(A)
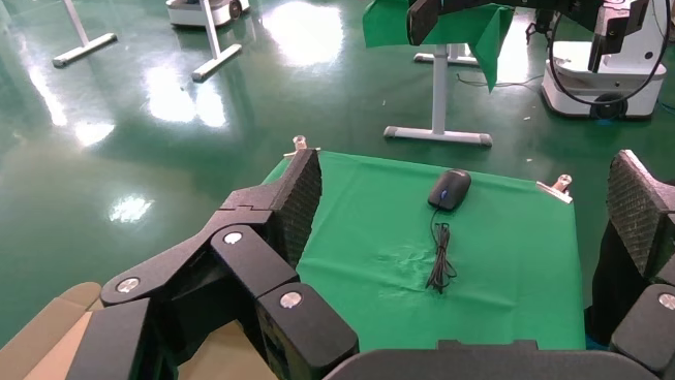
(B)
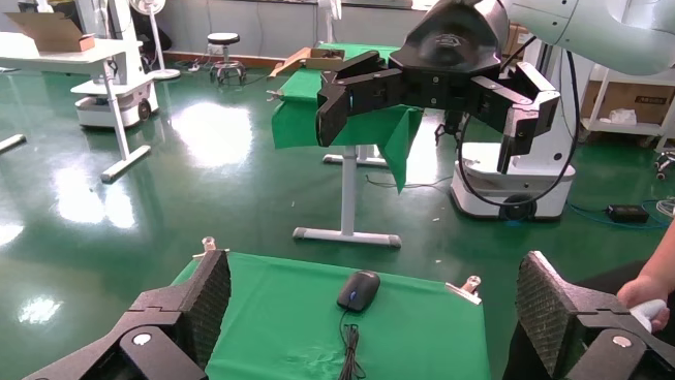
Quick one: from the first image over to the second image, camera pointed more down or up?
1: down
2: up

2

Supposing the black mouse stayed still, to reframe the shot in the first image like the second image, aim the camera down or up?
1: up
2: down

1

